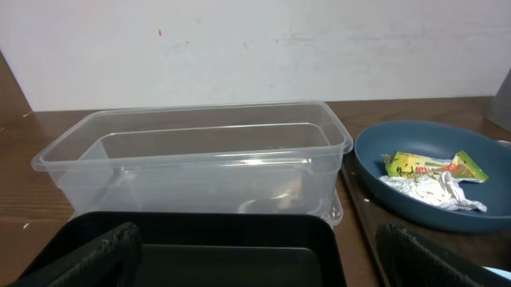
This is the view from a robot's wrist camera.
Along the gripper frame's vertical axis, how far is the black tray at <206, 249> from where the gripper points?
Down: 15.4 centimeters
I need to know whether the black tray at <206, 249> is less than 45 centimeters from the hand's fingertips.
Yes
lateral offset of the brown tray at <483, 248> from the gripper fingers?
Right: 23.8 centimeters
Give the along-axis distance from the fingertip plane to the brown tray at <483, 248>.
Approximately 12.4 centimeters
